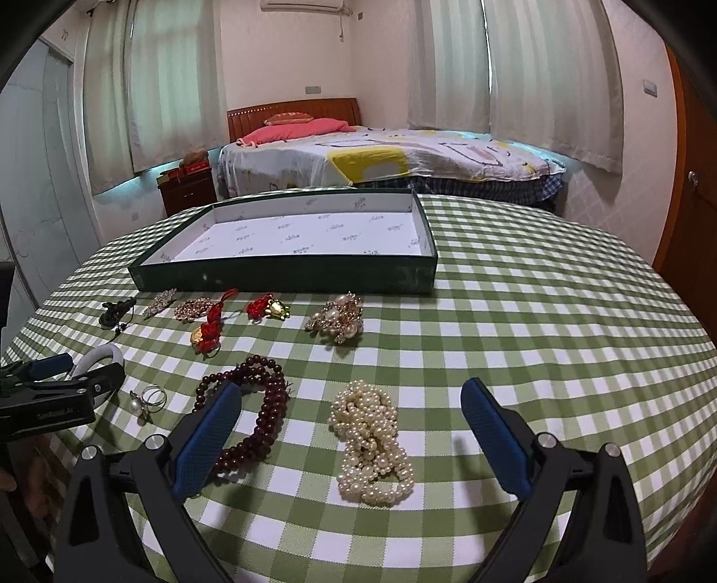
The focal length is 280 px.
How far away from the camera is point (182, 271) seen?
22.8 cm

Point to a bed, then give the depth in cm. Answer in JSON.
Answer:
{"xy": [381, 157], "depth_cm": 58.5}

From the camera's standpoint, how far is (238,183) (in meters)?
1.444

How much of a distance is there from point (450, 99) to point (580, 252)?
5.874 ft

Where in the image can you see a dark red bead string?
[251, 412]

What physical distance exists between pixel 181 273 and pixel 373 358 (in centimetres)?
19.9

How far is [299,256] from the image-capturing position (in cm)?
20.4

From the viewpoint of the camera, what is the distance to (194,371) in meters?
0.164

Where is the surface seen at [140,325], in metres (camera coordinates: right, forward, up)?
(-0.200, 0.208, -0.017)

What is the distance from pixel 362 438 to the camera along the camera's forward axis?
114 mm

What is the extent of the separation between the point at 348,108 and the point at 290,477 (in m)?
3.083

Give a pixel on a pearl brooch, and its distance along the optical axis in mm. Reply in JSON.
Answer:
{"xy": [336, 317], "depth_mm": 173}

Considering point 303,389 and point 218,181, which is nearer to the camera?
point 303,389

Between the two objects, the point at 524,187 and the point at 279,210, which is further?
the point at 524,187

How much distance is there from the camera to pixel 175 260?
0.311m

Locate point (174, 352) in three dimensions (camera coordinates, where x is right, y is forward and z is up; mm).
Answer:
(-135, 179, -34)

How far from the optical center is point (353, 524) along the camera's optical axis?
8.9 centimetres

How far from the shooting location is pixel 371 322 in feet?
0.634

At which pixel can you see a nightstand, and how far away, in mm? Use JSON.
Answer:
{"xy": [188, 191], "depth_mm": 1729}

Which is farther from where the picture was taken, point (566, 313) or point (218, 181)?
point (218, 181)

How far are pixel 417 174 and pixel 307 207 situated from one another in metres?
0.407
